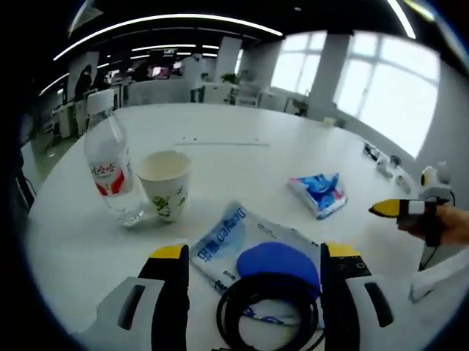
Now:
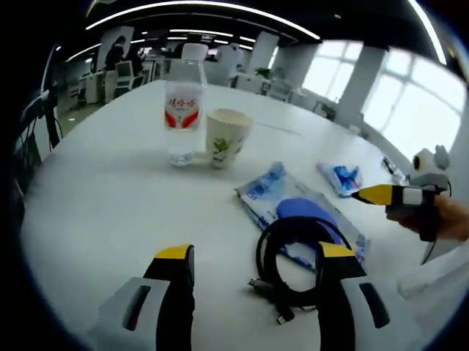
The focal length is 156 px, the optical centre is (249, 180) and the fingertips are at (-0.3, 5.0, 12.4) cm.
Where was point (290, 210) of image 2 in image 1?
[253, 265]
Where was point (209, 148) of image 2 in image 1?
[152, 203]
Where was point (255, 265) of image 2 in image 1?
[218, 332]
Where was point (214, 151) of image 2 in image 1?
[156, 207]
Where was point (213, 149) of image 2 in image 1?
[155, 206]
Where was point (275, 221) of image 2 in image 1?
[234, 282]
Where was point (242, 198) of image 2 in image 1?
[193, 261]
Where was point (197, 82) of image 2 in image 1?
[113, 139]
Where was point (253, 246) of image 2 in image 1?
[213, 312]
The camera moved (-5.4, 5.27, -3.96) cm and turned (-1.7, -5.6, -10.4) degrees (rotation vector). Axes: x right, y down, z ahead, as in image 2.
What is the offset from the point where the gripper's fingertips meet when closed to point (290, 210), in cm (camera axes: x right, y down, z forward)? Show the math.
Match in image 1: (253, 265)
Lens distortion: too large to triangulate
Depth by eye ~ 20.4 cm
Right of the camera ~ 5.6 cm
Down from the camera ~ 4.2 cm
From the fingertips = (right, down, depth) - fingertips = (5.6, 4.2, 20.4) - (-0.3, 5.0, 12.4) = (5.9, -0.8, 8.0) cm
Between the fingers? no
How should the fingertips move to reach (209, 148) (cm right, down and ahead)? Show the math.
Match in image 1: (152, 203)
Lens distortion: too large to triangulate
Depth by eye ~ 22.3 cm
Right of the camera ~ -5.9 cm
Down from the camera ~ -4.8 cm
From the fingertips = (right, down, depth) - fingertips = (-5.9, -4.8, 22.3) - (-0.3, 5.0, 12.4) = (-5.6, -9.8, 9.9) cm
Between the fingers? no
